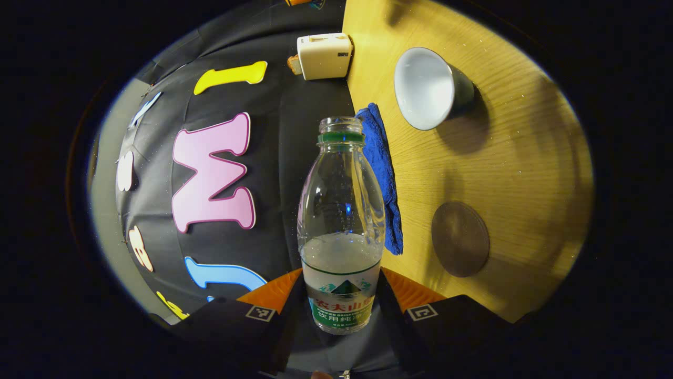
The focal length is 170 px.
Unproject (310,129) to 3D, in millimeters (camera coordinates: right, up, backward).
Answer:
(-68, 192, -424)

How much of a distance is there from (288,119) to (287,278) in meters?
0.431

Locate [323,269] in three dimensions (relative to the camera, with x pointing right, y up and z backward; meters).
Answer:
(-0.009, -0.057, -0.099)

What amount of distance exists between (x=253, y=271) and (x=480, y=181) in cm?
49.0

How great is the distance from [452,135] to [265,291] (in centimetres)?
21.6

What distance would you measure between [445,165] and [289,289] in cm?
18.7

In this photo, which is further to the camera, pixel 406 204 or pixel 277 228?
pixel 277 228

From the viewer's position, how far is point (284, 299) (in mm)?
89

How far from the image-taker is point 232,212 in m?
0.360

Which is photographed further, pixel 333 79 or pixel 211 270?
pixel 333 79

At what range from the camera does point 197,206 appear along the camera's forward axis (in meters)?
0.339

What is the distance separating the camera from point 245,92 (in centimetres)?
37.3

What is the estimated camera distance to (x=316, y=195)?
9.8 cm

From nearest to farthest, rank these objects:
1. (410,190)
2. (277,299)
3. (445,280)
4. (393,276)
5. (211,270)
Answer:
(277,299) → (393,276) → (445,280) → (410,190) → (211,270)

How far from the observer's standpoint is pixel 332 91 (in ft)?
1.472

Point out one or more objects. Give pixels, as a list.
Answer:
- round brown coaster [460, 239]
- teacup [426, 87]
- clear water bottle [342, 210]

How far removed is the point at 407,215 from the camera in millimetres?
240

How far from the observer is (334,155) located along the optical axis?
0.319 feet
